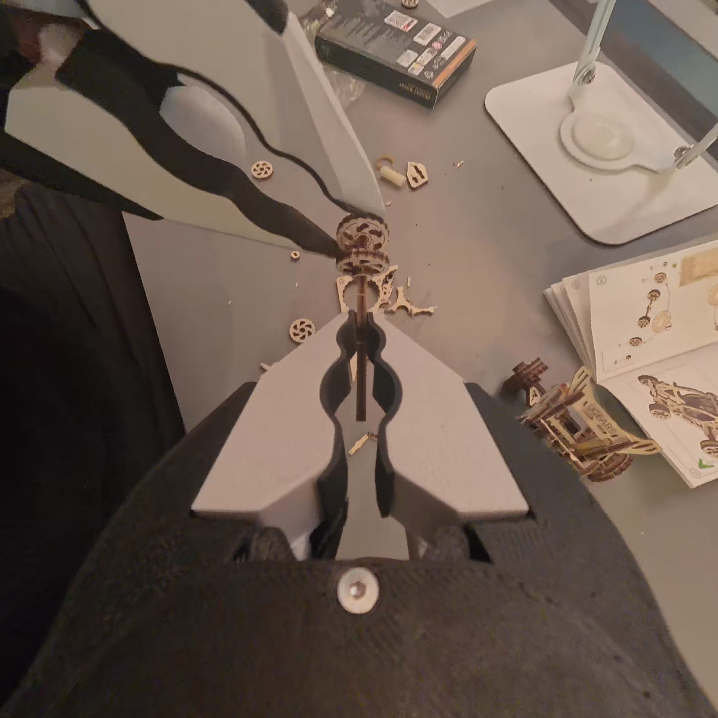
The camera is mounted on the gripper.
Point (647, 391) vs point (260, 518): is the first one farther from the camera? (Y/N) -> Y.
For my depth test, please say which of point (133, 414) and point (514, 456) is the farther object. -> point (133, 414)
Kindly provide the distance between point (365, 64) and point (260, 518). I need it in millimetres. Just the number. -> 470
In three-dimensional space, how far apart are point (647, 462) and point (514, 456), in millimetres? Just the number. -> 268
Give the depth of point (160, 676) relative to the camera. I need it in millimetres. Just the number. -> 43
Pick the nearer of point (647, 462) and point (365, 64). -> point (647, 462)
